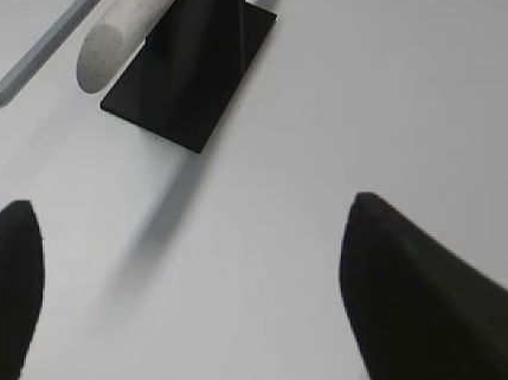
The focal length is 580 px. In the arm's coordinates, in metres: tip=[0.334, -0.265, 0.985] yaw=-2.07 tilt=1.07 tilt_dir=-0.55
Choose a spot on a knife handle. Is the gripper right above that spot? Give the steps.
Knife handle: at (142, 2)
Spot straight below the gripper: below the picture
Gap right in the picture: about -0.014 m
Gap up in the picture: about 0.147 m
Picture right, in the arm's axes = (cos(yaw), sin(yaw)) = (cos(-2.07), sin(-2.07)) = (-0.479, -0.878)
Picture up, in the arm's axes = (-sin(yaw), cos(yaw)) = (0.878, -0.479)
Move = gap right * picture right + gap up * picture up = -0.014 * (-0.479, -0.878) + 0.147 * (0.878, -0.479) = (0.136, -0.058) m
Goal = tip + move = (0.334, -0.265) + (0.136, -0.058) = (0.470, -0.323) m
Distance to move = sqrt(0.136^2 + (-0.058)^2) = 0.148 m
Lined up (within 0.02 m)? 0.148 >= 0.02, so no
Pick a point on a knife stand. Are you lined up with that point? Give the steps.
Knife stand: at (206, 39)
Spot straight below the gripper: below the picture
Gap right in the picture: about 0.029 m
Gap up in the picture: about 0.230 m
Picture right, in the arm's axes = (cos(yaw), sin(yaw)) = (cos(-2.07), sin(-2.07)) = (-0.479, -0.878)
Picture up, in the arm's axes = (-sin(yaw), cos(yaw)) = (0.878, -0.479)
Move = gap right * picture right + gap up * picture up = 0.029 * (-0.479, -0.878) + 0.230 * (0.878, -0.479) = (0.188, -0.136) m
Goal = tip + move = (0.334, -0.265) + (0.188, -0.136) = (0.522, -0.401) m
Distance to move = sqrt(0.188^2 + (-0.136)^2) = 0.232 m
Lined up (within 0.02 m)? 0.232 >= 0.02, so no
